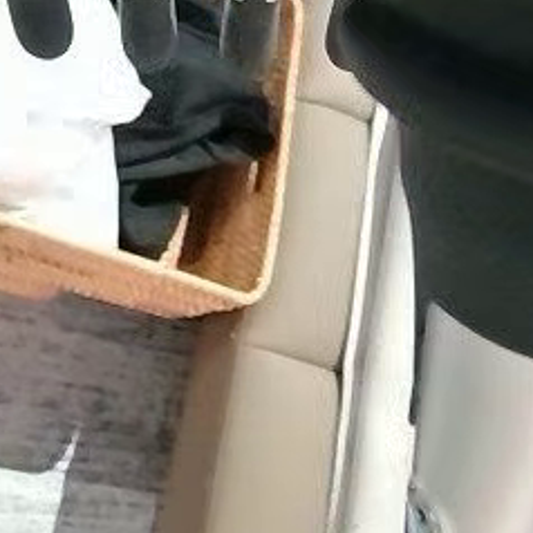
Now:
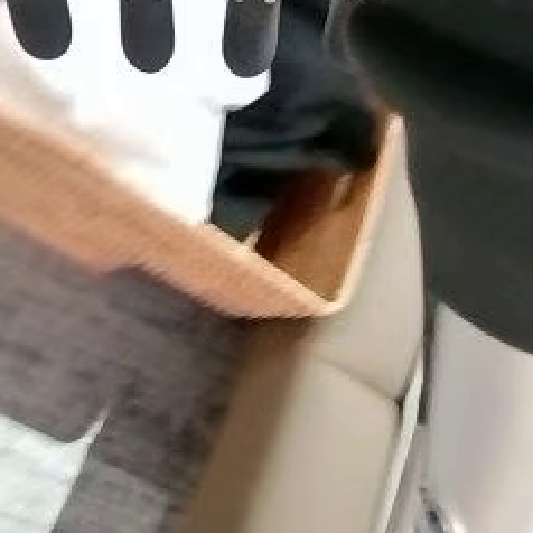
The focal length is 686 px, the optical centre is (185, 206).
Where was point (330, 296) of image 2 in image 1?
[251, 285]
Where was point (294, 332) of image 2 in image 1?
[233, 319]
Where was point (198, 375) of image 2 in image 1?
[162, 376]
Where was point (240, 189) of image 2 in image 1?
[151, 198]
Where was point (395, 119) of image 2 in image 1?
[284, 102]
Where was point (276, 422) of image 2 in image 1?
[224, 416]
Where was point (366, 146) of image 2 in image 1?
[264, 130]
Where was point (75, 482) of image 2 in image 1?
[59, 508]
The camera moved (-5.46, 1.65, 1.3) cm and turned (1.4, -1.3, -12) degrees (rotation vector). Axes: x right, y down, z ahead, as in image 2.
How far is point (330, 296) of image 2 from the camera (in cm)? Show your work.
Match in image 1: (251, 285)
Lens distortion: small
With the camera's turn undone = (251, 285) rotated by (-1.4, 1.3, 12) degrees = (247, 316)
Disparity in x = 247 − 330 = -83 px
Pixels from centre = 247 − 185 = 62 px
Depth = (focal length × move right − pixels from centre × move ahead) ÷ disparity = (686 × (-5.46) − 62 × 1.3) ÷ (-83) = (-3745.56 − 80.6) ÷ (-83) = -3826.16 ÷ (-83) = 46.1 cm
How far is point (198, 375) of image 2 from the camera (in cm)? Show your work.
Match in image 1: (162, 376)
Lens distortion: small
With the camera's turn undone = (162, 376) rotated by (-1.4, 1.3, 12) degrees = (141, 387)
Disparity in x = 141 − 198 = -57 px
Pixels from centre = 141 − 185 = -44 px
Depth = (focal length × move right − pixels from centre × move ahead) ÷ disparity = (686 × (-5.46) − (-44) × 1.3) ÷ (-57) = (-3745.56 − (-57.2)) ÷ (-57) = -3688.36 ÷ (-57) = 64.7 cm
